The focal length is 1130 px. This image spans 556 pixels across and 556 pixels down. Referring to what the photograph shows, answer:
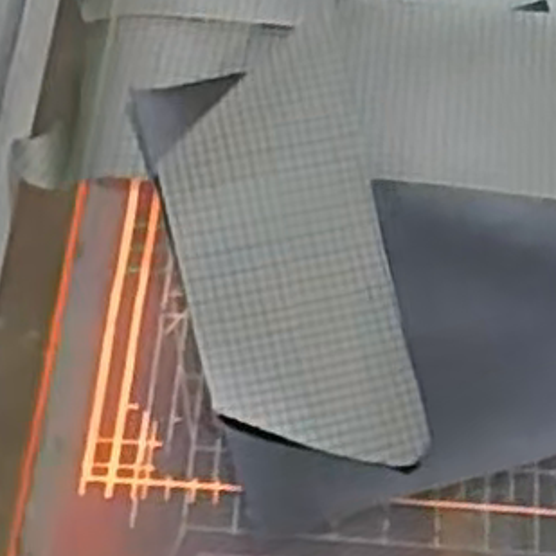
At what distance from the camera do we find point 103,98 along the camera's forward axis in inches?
19.90

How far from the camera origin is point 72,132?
0.52 meters

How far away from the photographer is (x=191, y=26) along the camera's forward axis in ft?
1.68

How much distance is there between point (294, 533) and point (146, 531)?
5.6 centimetres

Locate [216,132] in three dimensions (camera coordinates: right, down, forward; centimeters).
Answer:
(-2.5, -6.1, 47.5)

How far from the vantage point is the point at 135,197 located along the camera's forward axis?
1.596 feet

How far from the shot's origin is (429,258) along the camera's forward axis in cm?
47.4

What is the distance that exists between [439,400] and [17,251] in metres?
0.19

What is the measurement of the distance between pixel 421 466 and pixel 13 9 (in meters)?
0.28

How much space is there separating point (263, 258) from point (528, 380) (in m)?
0.12

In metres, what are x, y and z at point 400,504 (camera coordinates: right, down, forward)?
(0.048, 0.088, 0.441)

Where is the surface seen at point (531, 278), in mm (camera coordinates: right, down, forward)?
(107, 0, 470)

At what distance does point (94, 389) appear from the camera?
464mm

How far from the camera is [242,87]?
0.49 metres

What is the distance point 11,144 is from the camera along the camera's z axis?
1.692 feet

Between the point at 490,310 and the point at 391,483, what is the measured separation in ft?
0.27

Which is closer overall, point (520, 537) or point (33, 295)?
point (520, 537)

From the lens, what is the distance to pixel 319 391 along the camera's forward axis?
0.46 m

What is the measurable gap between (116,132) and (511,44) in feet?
0.59
